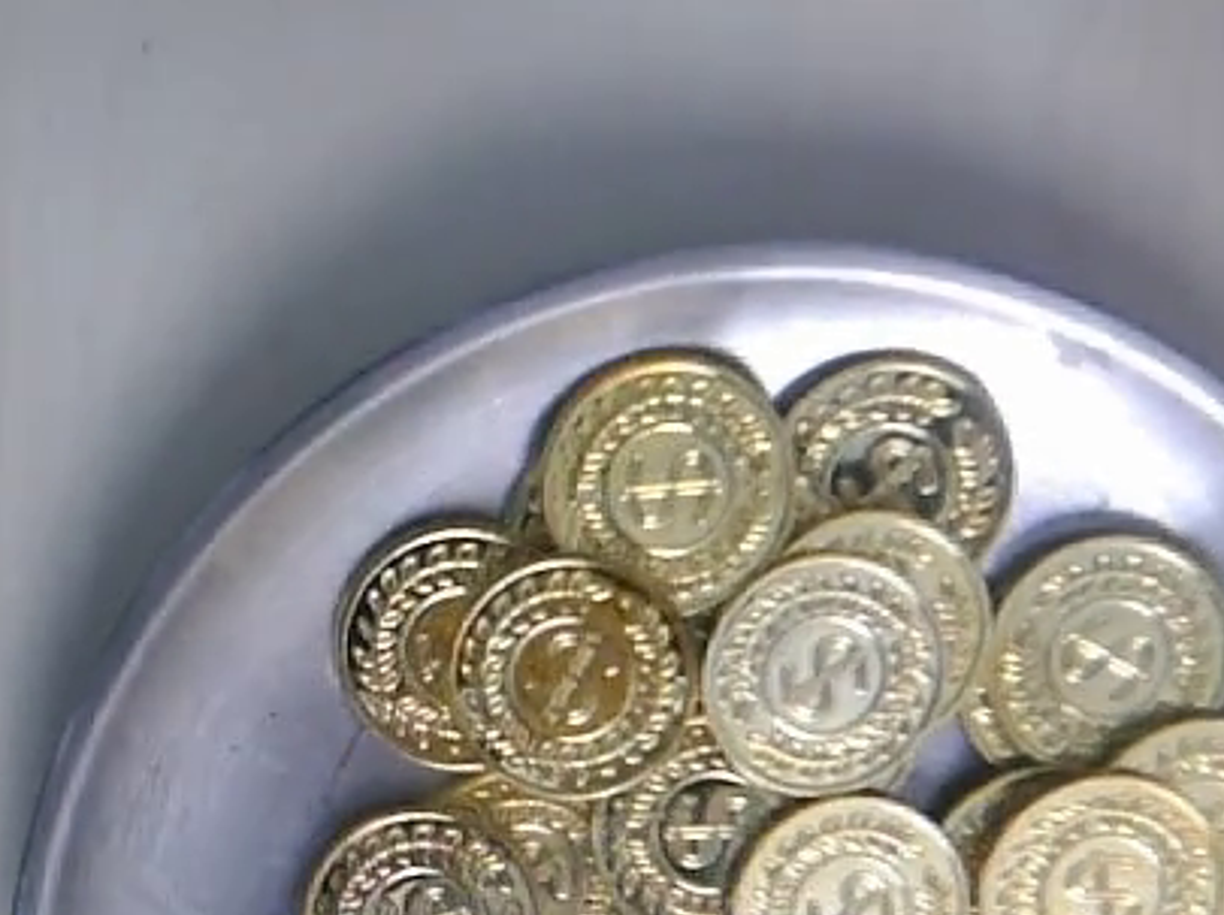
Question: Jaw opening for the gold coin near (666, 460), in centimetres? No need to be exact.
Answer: I'd put it at 3 centimetres.

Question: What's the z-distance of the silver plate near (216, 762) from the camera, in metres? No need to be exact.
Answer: I'd say 0.20 metres.

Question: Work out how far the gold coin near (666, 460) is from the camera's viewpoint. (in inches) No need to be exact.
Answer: I'd estimate 8 inches.

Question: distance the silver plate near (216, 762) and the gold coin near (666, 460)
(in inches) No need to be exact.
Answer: Looks like 3 inches.

